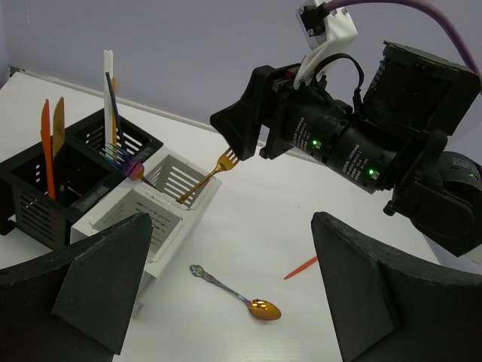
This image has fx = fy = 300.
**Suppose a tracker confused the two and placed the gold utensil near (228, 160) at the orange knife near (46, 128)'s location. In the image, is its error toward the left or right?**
left

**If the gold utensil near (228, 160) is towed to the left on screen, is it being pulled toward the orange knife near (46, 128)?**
yes

